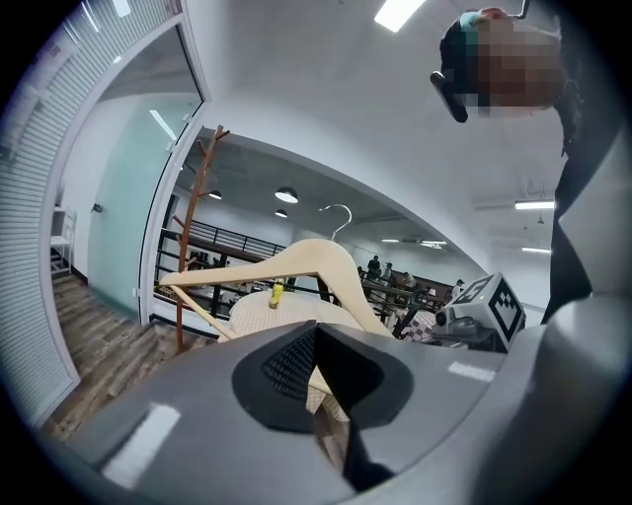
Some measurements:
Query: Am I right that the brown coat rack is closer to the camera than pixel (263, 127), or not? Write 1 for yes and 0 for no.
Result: 1
